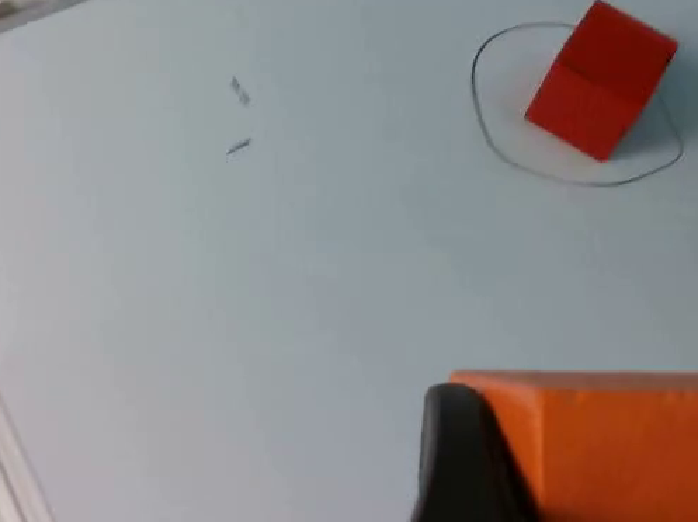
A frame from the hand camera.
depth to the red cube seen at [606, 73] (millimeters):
428
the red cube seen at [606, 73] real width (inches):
1.9
